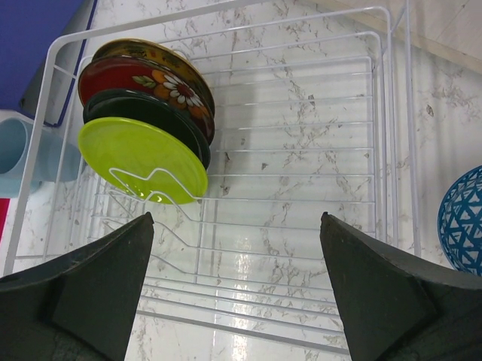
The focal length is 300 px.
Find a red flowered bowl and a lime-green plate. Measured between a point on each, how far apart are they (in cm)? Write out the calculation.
Red flowered bowl: pixel (123, 71), depth: about 29.3 cm
Lime-green plate: pixel (134, 147), depth: about 30.3 cm
Offset across the image: about 7.5 cm
Depth offset = 30.3 - 29.3 = 1.0 cm
Total distance = sqrt(offset across the image^2 + depth offset^2) = sqrt(7.5^2 + 1.0^2) = 7.6 cm
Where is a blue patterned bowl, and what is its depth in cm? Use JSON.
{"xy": [461, 207], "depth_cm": 27.5}
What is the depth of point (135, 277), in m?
0.124
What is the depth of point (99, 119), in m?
0.283
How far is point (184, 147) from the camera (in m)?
0.289
